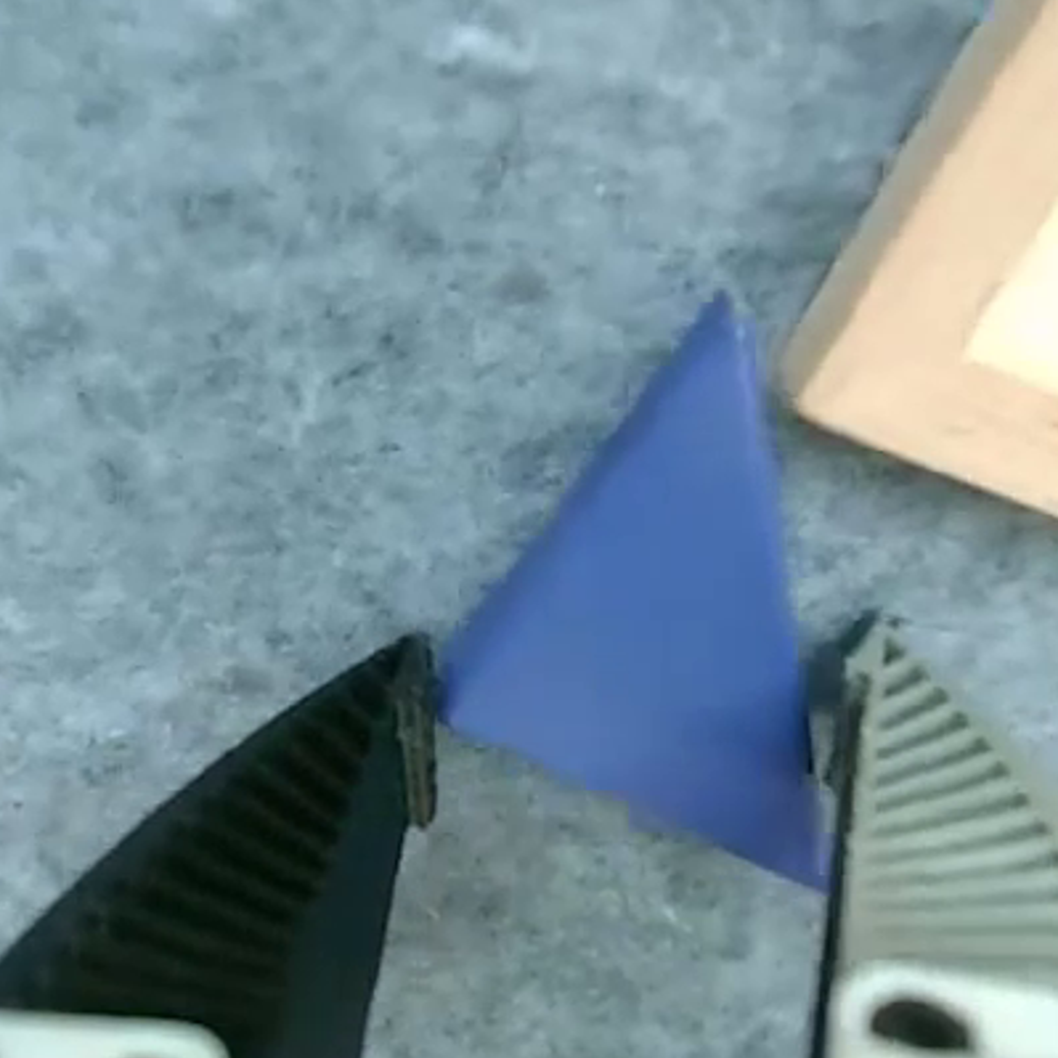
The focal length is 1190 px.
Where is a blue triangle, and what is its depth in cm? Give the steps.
Position in the image: (627, 658)
Edge pixels: (468, 625), (784, 589)
Span in the image = sqrt((784 - 468)^2 + (625 - 589)^2) = 318 px
True span ≈ 3.0 cm
Distance = focal length * true span / span in the image = 1190 * 3.0 / 318 = 11.2 cm
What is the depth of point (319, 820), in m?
0.101
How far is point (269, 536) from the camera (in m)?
0.111
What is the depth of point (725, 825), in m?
0.121
